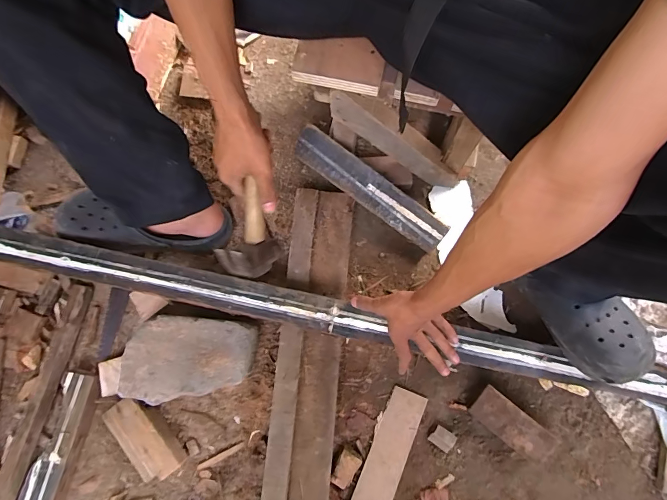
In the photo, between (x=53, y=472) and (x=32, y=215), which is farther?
(x=32, y=215)

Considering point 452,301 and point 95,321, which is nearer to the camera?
point 452,301

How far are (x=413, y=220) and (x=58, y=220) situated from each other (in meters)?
0.575

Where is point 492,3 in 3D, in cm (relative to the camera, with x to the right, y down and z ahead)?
(12.1, -18.5, 28.0)

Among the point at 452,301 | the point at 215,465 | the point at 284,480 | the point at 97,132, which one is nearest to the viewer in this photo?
the point at 452,301

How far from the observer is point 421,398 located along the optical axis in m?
0.598

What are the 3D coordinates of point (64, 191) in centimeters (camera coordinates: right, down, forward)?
(-51.5, -11.1, 74.0)

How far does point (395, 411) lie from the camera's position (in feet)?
1.940

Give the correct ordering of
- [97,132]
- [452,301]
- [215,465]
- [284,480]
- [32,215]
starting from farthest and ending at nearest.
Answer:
[32,215] → [215,465] → [284,480] → [97,132] → [452,301]

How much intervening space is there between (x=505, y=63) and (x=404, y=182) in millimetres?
365

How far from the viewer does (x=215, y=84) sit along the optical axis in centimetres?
39.6

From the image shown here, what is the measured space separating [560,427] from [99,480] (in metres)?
0.755

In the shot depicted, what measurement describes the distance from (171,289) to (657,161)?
0.586 metres

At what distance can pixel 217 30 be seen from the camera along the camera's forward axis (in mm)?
372

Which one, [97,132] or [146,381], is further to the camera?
[146,381]

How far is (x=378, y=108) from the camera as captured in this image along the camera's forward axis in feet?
1.761

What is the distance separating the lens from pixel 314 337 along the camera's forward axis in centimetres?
59.8

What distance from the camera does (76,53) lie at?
42.1 centimetres

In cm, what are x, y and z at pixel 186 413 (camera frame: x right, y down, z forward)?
(-24.9, 28.0, 62.9)

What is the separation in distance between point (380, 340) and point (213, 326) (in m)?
0.262

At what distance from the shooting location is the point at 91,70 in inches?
17.38

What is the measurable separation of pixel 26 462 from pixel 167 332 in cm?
31.2

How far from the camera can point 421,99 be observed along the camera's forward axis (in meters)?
0.463
